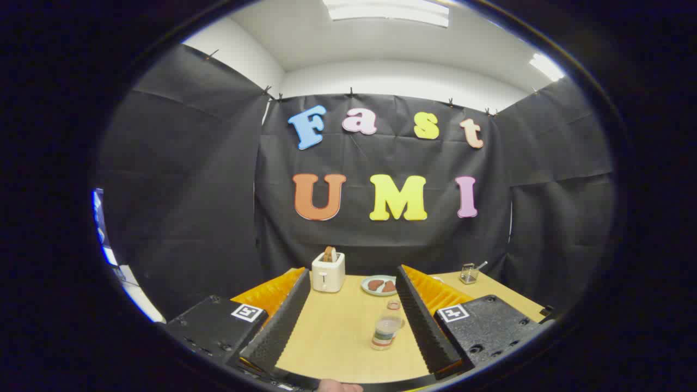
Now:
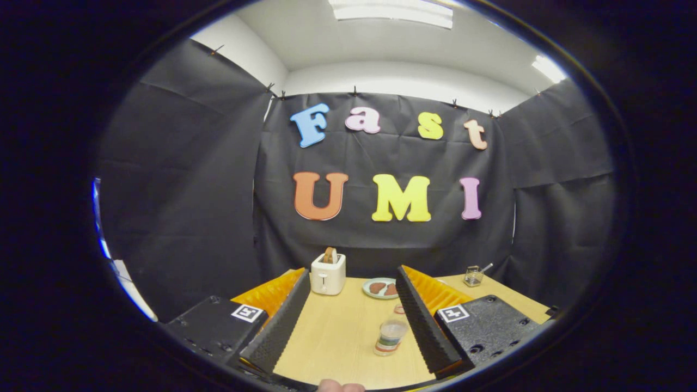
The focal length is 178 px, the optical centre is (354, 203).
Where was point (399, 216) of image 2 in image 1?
[396, 216]
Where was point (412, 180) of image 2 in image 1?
[408, 180]
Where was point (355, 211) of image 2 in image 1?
[353, 211]
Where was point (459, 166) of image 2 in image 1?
[455, 165]
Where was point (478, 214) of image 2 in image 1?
[474, 213]
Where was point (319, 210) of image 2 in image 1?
[318, 211]
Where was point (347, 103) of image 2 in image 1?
[344, 104]
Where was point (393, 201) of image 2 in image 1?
[390, 201]
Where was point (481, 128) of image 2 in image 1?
[477, 127]
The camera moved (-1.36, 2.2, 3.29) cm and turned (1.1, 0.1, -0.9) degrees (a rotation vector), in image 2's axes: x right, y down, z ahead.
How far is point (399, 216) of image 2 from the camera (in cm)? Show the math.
Same point in image 1: (396, 216)
Lens distortion: small
Without the rotation = (396, 216) rotated by (-1.1, -0.1, 0.9) degrees = (396, 220)
Disparity in y = 220 − 216 = 4 px, too small to triangulate
Estimated depth ≈ 103.3 cm
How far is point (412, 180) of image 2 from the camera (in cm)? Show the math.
Same point in image 1: (408, 180)
Lens distortion: small
Without the rotation = (408, 180) rotated by (-1.1, -0.1, 0.9) degrees = (408, 184)
Disparity in x = 408 − 412 = -4 px, too small to triangulate
Estimated depth ≈ 104.8 cm
